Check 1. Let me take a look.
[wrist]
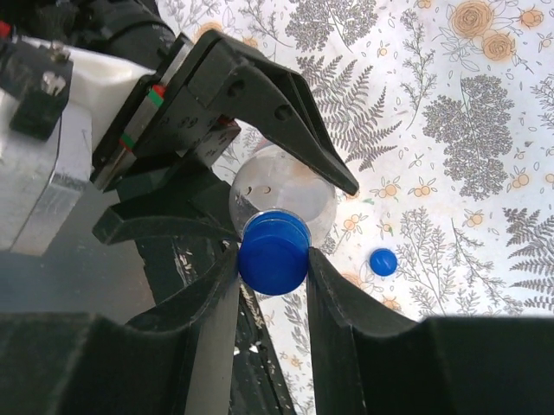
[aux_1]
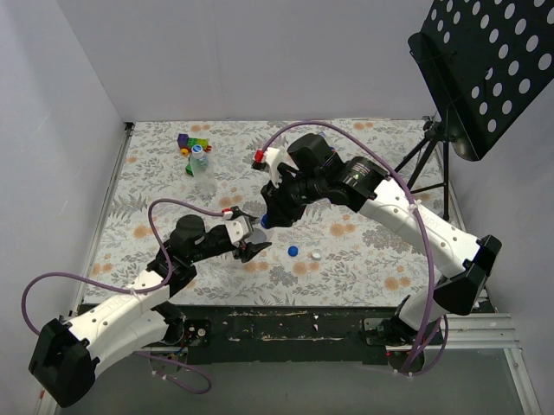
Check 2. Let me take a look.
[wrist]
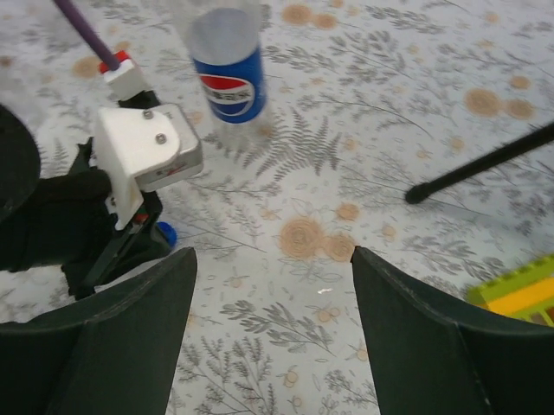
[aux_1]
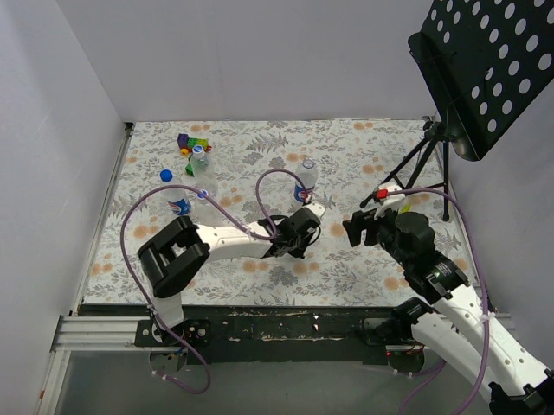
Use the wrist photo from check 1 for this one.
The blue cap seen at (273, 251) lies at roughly 13.4 cm from the camera.
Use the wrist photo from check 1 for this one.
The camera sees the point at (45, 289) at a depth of 51.7 cm.
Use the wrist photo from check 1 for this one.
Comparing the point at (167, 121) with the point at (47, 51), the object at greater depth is the point at (167, 121).
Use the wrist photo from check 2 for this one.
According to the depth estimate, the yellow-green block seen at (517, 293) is 28.1 cm from the camera.
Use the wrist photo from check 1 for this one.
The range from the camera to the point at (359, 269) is 39.6 cm.
